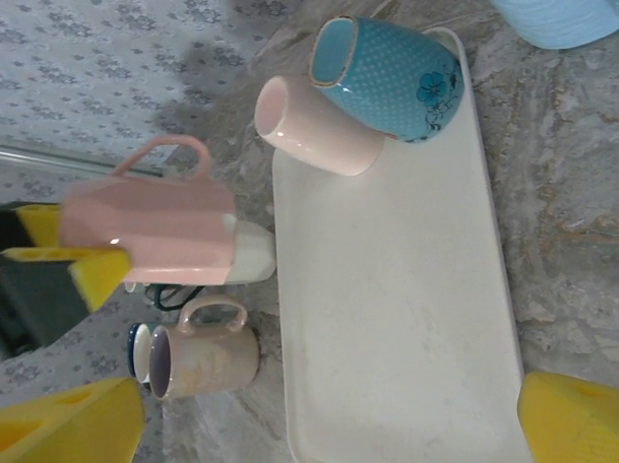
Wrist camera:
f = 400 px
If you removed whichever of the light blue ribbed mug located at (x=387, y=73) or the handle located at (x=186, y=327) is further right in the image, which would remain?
The handle.
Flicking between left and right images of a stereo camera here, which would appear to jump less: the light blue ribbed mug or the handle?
The handle.
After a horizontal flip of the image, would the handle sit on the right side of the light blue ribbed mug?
Yes.
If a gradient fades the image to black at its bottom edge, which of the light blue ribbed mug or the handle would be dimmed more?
The handle.
